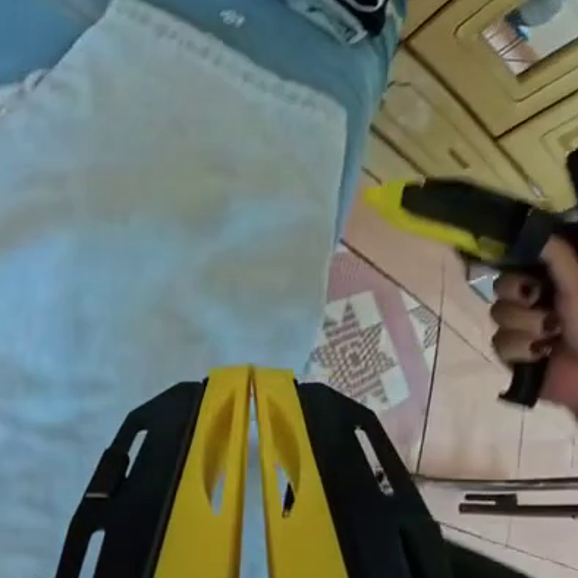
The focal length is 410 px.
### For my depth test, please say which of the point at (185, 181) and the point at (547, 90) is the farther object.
The point at (547, 90) lies farther out.

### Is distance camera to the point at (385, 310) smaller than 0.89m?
no

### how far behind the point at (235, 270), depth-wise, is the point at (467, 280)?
My estimate is 1.66m.

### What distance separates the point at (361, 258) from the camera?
Close to 1.54m.

